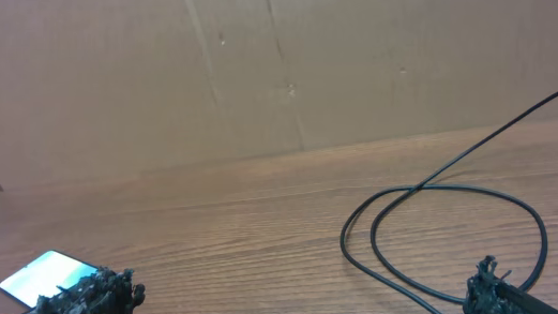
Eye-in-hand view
(1) Please tell me the depth of the point at (301, 273) as seen from the camera. I need it in centimeters. Answer in JSON.
Solution: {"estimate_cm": 36.3}
(2) Which has the larger distance to the camera, the point at (31, 74) or the point at (196, 210)? Answer in JSON.
Solution: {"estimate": "point at (31, 74)"}
(3) Which one is deeper in the image, the point at (190, 86) or the point at (374, 91)? Answer in JSON.
Solution: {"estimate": "point at (190, 86)"}
(4) Of the two, the point at (201, 31) and the point at (202, 162), which one is farther back? Answer in JSON.
Solution: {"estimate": "point at (202, 162)"}
(5) What's the distance between the point at (202, 162) and the point at (374, 91)? I need it in centimeters. Answer in JSON.
Solution: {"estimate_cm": 37.5}
